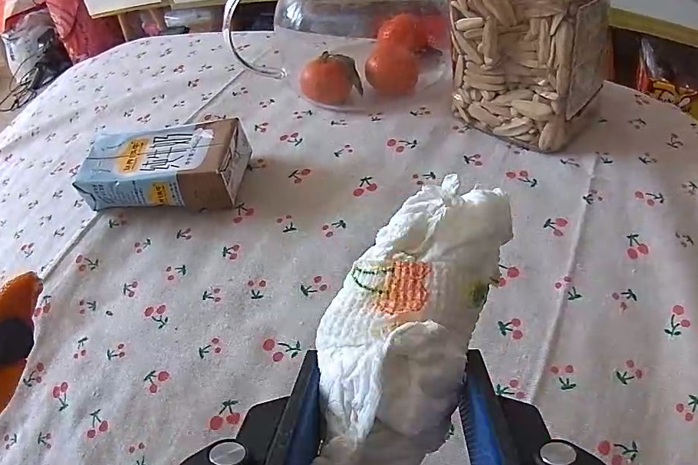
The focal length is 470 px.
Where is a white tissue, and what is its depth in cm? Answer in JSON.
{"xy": [393, 335], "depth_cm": 10.9}
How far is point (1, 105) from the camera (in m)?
1.373
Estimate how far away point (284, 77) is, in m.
0.381
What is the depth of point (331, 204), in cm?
27.8
